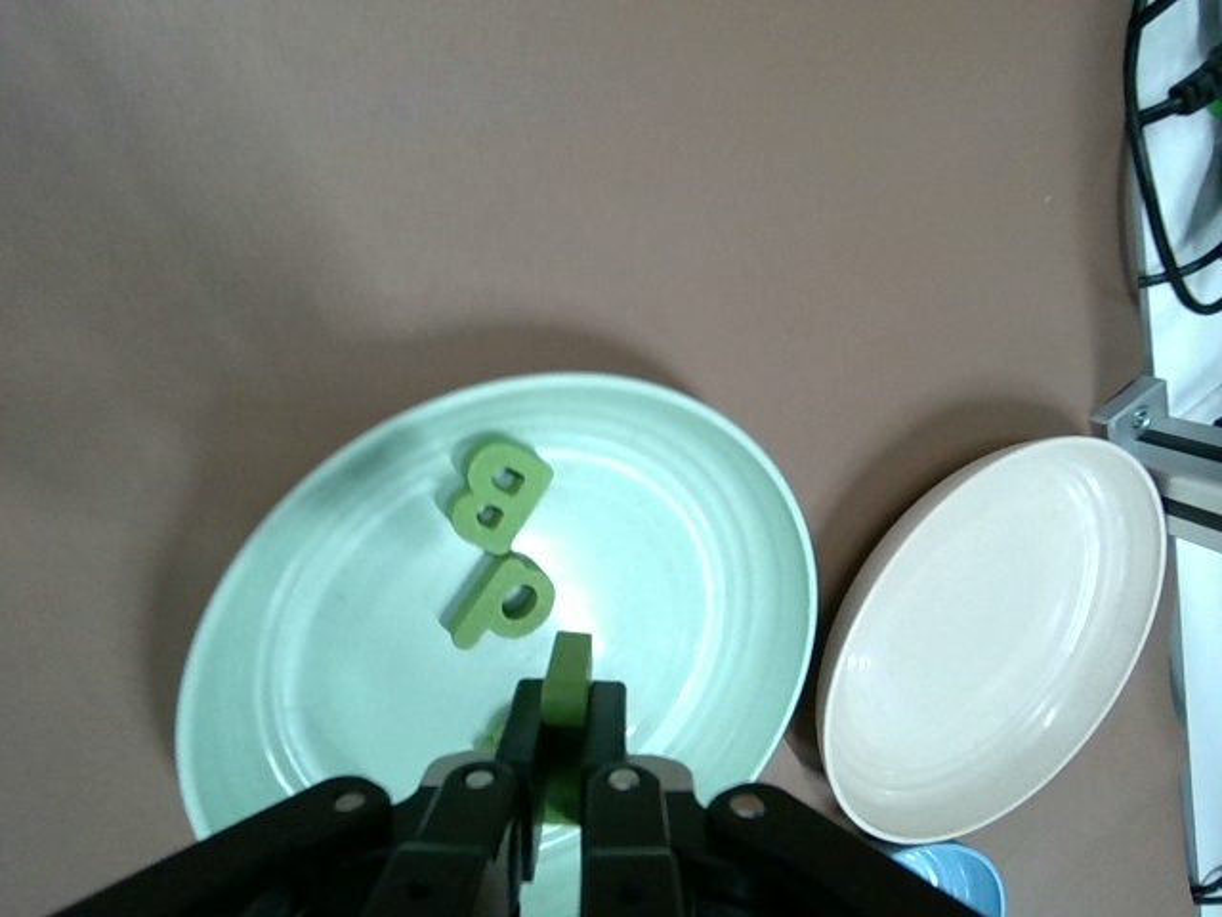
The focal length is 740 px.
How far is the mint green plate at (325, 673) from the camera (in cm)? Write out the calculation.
Actual size ~ 18.4 cm
Edge pixels: (203, 618), (814, 572)
Size in the image = sqrt((814 - 203)**2 + (618 - 572)**2) = 613 px
Distance = focal length * actual size / size in the image = 740 * 18.4 / 613 = 22.2 cm
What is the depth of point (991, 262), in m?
0.283
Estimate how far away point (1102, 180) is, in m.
0.294
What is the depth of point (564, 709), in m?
0.144
